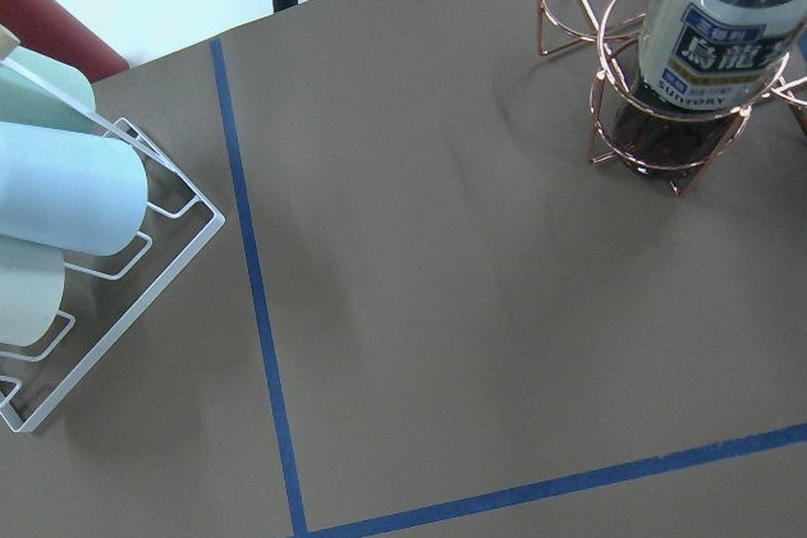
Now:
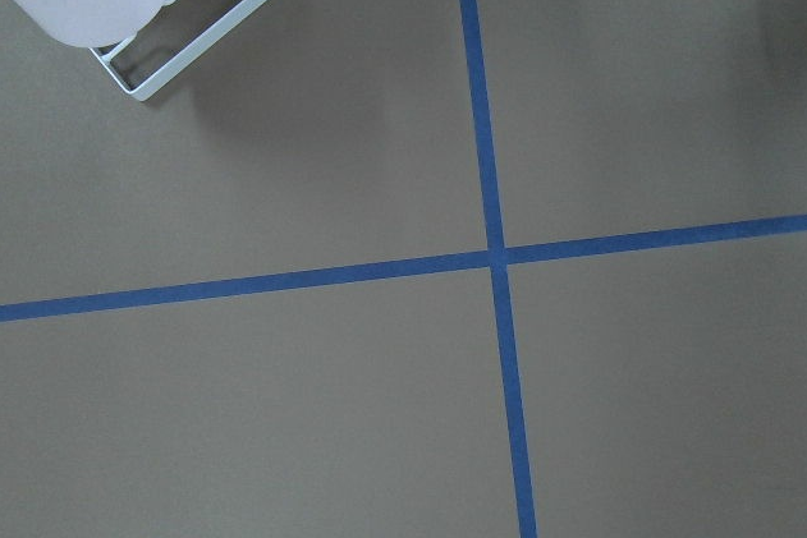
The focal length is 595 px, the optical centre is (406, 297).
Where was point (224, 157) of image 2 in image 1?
[87, 471]
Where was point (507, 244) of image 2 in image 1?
[309, 529]
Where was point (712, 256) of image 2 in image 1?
[491, 525]
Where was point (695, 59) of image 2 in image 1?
[450, 343]
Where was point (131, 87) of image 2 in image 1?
[22, 421]
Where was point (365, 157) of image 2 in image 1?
[191, 461]
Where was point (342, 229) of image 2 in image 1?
[175, 526]
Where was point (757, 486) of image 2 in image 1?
out of view
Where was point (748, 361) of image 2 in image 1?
out of view
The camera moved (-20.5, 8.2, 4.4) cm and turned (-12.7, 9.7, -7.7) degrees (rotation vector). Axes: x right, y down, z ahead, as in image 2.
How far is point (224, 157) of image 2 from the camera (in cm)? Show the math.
Match in image 1: (87, 471)
Lens distortion: small
Without the rotation = (87, 471) rotated by (12.7, -9.7, 7.7) degrees = (-57, 292)
Shift in x = -57 - 224 = -281 px
Pixels from centre = -57 - 406 = -463 px
Depth = (focal length * move right - pixels from centre * move ahead) / shift = (595 * (-20.5) - (-463) * 4.4) / (-281) = (-12197.5 - (-2037.2)) / (-281) = -10160.3 / (-281) = 36.2 cm
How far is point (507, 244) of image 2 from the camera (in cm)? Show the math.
Match in image 1: (309, 529)
Lens distortion: small
Without the rotation = (309, 529) rotated by (12.7, -9.7, 7.7) degrees = (189, 373)
Shift in x = 189 - 507 = -318 px
Pixels from centre = 189 - 406 = -217 px
Depth = (focal length * move right - pixels from centre * move ahead) / shift = (595 * (-20.5) - (-217) * 4.4) / (-318) = (-12197.5 - (-954.8)) / (-318) = -11242.7 / (-318) = 35.4 cm
